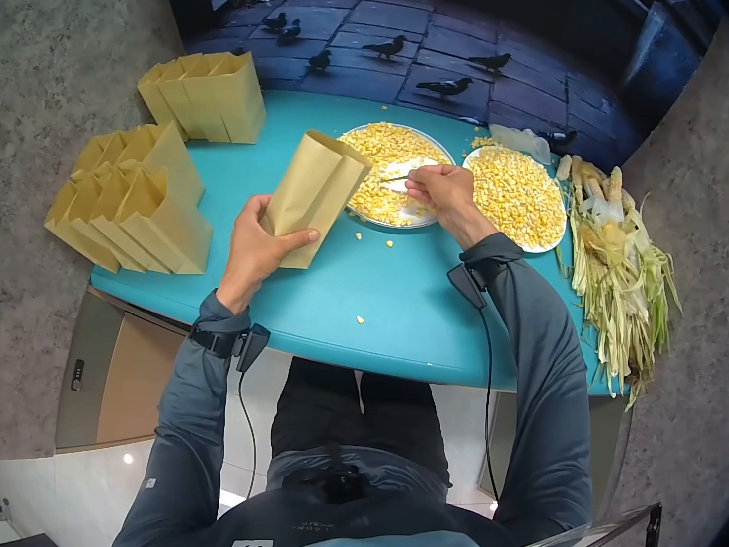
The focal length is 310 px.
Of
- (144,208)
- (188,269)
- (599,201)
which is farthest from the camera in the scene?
(599,201)

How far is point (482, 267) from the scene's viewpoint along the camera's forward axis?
1.315ft

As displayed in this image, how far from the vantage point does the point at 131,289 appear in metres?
0.45

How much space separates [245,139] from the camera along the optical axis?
547 mm

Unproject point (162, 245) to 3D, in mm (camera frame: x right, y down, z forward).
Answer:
(-278, -38, 354)

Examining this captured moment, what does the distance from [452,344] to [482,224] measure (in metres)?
0.19

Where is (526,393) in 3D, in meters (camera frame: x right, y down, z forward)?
(0.209, 0.152, 0.328)

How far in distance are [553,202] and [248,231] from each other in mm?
557

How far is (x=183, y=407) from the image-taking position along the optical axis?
0.32 meters

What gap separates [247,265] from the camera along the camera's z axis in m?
0.35

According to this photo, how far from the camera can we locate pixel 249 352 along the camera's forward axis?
38.6 cm

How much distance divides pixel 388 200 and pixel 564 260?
37.8 centimetres

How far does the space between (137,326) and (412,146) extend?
2.616 feet

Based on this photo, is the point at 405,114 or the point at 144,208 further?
the point at 405,114

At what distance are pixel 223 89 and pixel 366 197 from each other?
1.075 feet

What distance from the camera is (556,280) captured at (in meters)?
0.51

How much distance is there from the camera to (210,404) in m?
0.34

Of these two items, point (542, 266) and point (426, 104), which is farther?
point (426, 104)

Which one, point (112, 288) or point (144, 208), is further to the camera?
point (112, 288)

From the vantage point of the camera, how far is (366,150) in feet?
1.78

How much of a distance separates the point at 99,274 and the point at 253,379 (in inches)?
28.51

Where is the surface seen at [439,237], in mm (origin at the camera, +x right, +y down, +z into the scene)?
(134, -62, 527)

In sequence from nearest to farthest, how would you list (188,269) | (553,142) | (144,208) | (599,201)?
(144,208) → (188,269) → (599,201) → (553,142)
